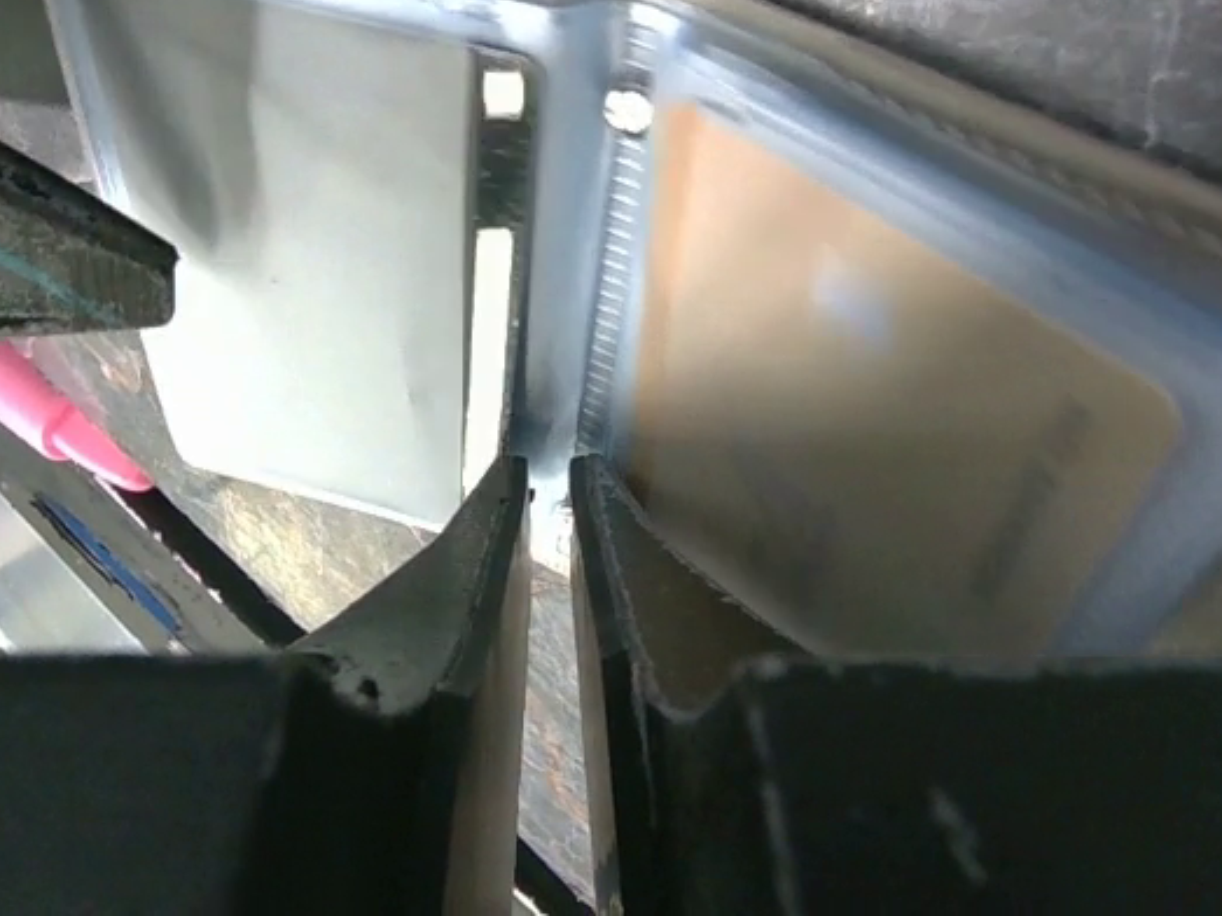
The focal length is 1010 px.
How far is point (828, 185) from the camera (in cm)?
9.9
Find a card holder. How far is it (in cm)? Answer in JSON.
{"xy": [1015, 403], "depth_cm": 9.6}
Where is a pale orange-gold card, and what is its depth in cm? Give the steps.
Pixel: (898, 449)
Opposite edges: (644, 310), (1089, 577)
Size in pixels = sqrt((1089 - 644)^2 + (577 - 310)^2) = 519 px
Physical size ≈ 5.5 cm
Depth = focal length * physical size / size in pixels = 1010 * 5.5 / 519 = 10.7 cm
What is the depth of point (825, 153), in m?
0.097
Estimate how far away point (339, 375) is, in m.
0.152
